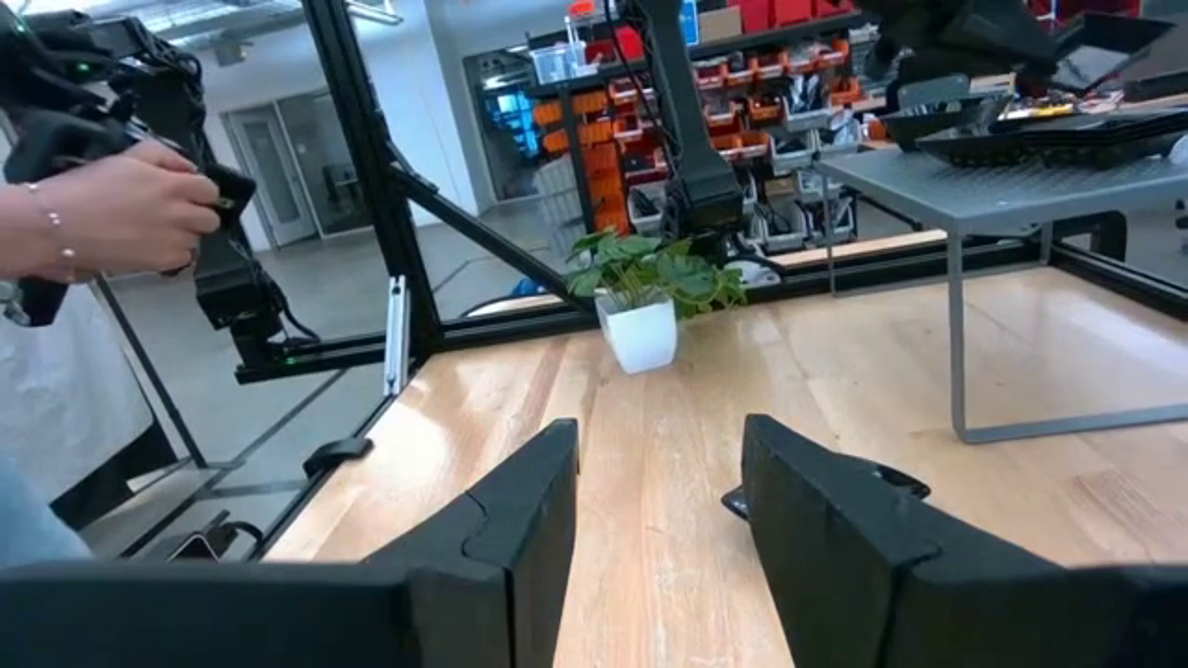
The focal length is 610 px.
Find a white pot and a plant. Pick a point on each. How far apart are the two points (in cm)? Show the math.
White pot: at (641, 331), depth ≈ 55.9 cm
Plant: at (641, 269), depth ≈ 54.8 cm
Difference across the image ≈ 5.5 cm
Depth difference = 55.9 - 54.8 = 1.1 cm
Distance = √(difference across the image² + depth difference²) = √(5.5² + 1.1²) = 5.6 cm
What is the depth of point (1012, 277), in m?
0.617
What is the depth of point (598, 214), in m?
2.557
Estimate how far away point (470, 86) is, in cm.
444.7
